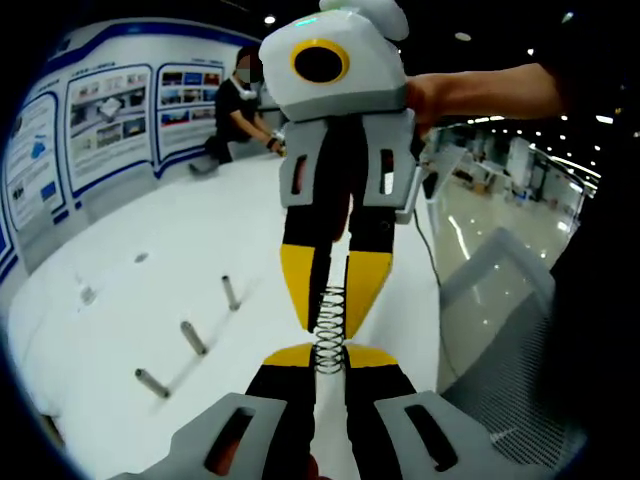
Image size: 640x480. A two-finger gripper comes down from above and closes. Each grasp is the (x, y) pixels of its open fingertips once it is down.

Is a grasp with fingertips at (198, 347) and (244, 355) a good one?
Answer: No

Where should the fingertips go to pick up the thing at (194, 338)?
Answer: [[191, 351], [197, 329]]

